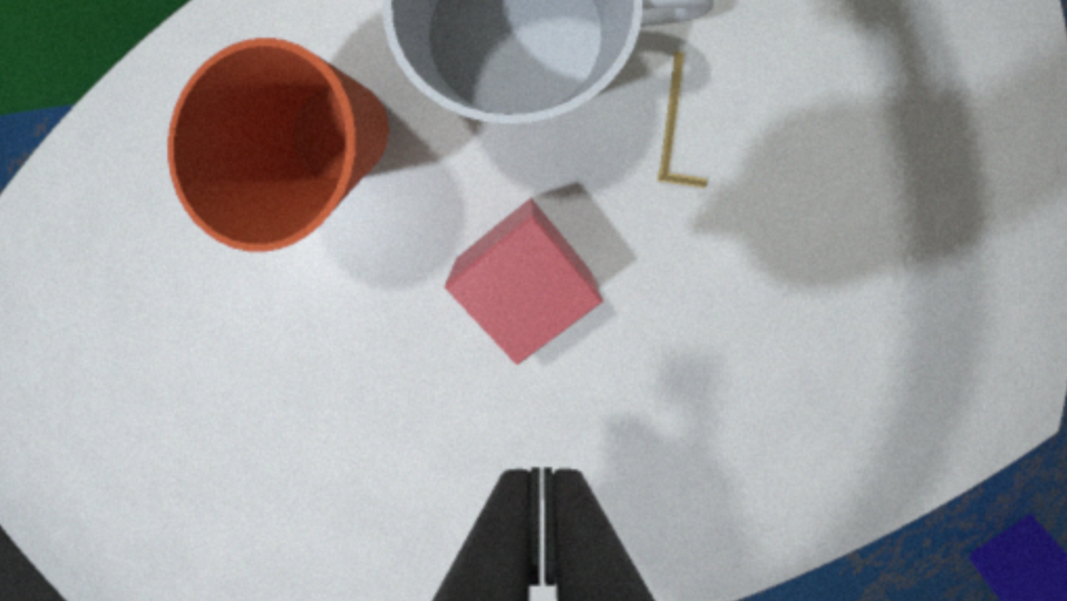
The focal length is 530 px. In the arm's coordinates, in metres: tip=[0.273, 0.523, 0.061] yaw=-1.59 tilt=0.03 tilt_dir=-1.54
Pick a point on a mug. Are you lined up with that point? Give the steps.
Mug: pixel (519, 5)
Where the gripper would land: (531, 303)
Offset right in the picture ~ -0.004 m
Offset up in the picture ~ 0.134 m
Picture right, in the arm's axes = (cos(yaw), sin(yaw)) = (cos(-1.59), sin(-1.59)) = (-0.019, -1.000)
Picture up, in the arm's axes = (-sin(yaw), cos(yaw)) = (1.000, -0.019)
Move = offset right * picture right + offset up * picture up = -0.004 * (-0.019, -1.000) + 0.134 * (1.000, -0.019) = (0.134, 0.001) m
Goal = tip + move = (0.273, 0.523) + (0.134, 0.001) = (0.407, 0.524) m
Length of the move = sqrt(0.134**2 + 0.001**2) = 0.134 m
Lined up (within 0.02 m)? 0.134 >= 0.02, so no
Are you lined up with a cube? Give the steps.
Cube: pixel (524, 283)
Where the gripper would land: (531, 303)
Offset right in the picture ~ -0.002 m
Offset up in the picture ~ 0.009 m
Picture right, in the arm's axes = (cos(yaw), sin(yaw)) = (cos(-1.59), sin(-1.59)) = (-0.019, -1.000)
Picture up, in the arm's axes = (-sin(yaw), cos(yaw)) = (1.000, -0.019)
Move = offset right * picture right + offset up * picture up = -0.002 * (-0.019, -1.000) + 0.009 * (1.000, -0.019) = (0.009, 0.002) m
Goal = tip + move = (0.273, 0.523) + (0.009, 0.002) = (0.282, 0.525) m
Length of the move = sqrt(0.009**2 + 0.002**2) = 0.009 m
Lined up (within 0.02 m)? 0.009 < 0.02, so yes
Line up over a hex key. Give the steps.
Hex key: pixel (670, 130)
Where the gripper would land: (531, 303)
Offset right in the picture ~ 0.070 m
Offset up in the picture ~ 0.073 m
Picture right, in the arm's axes = (cos(yaw), sin(yaw)) = (cos(-1.59), sin(-1.59)) = (-0.019, -1.000)
Picture up, in the arm's axes = (-sin(yaw), cos(yaw)) = (1.000, -0.019)
Move = offset right * picture right + offset up * picture up = 0.070 * (-0.019, -1.000) + 0.073 * (1.000, -0.019) = (0.072, -0.071) m
Goal = tip + move = (0.273, 0.523) + (0.072, -0.071) = (0.345, 0.452) m
Length of the move = sqrt(0.072**2 + (-0.071)**2) = 0.101 m
Already lined up (within 0.02 m)? 0.101 >= 0.02, so no
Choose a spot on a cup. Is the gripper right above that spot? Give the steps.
Cup: pixel (270, 143)
Where the gripper would land: (531, 303)
Offset right in the picture ~ -0.120 m
Offset up in the picture ~ 0.076 m
Picture right, in the arm's axes = (cos(yaw), sin(yaw)) = (cos(-1.59), sin(-1.59)) = (-0.019, -1.000)
Picture up, in the arm's axes = (-sin(yaw), cos(yaw)) = (1.000, -0.019)
Move = offset right * picture right + offset up * picture up = -0.120 * (-0.019, -1.000) + 0.076 * (1.000, -0.019) = (0.078, 0.119) m
Goal = tip + move = (0.273, 0.523) + (0.078, 0.119) = (0.351, 0.642) m
Length of the move = sqrt(0.078**2 + 0.119**2) = 0.142 m
Lined up (within 0.02 m)? 0.142 >= 0.02, so no
